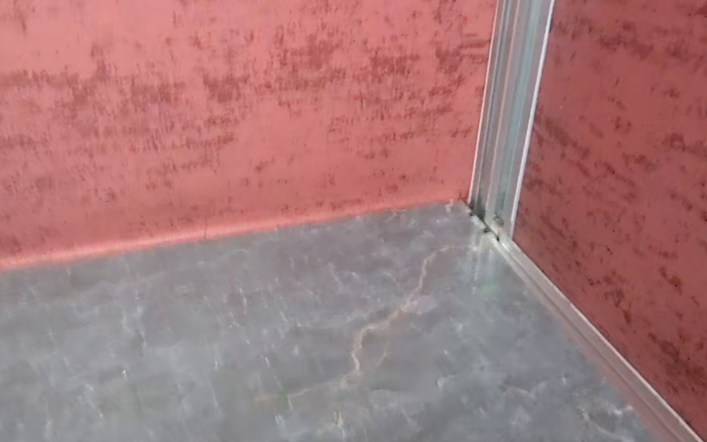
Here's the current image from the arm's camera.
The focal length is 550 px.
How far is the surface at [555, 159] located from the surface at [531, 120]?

I'd say 44 millimetres.

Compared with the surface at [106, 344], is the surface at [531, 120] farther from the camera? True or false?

True

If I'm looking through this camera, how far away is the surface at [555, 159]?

Roughly 487 millimetres from the viewpoint.

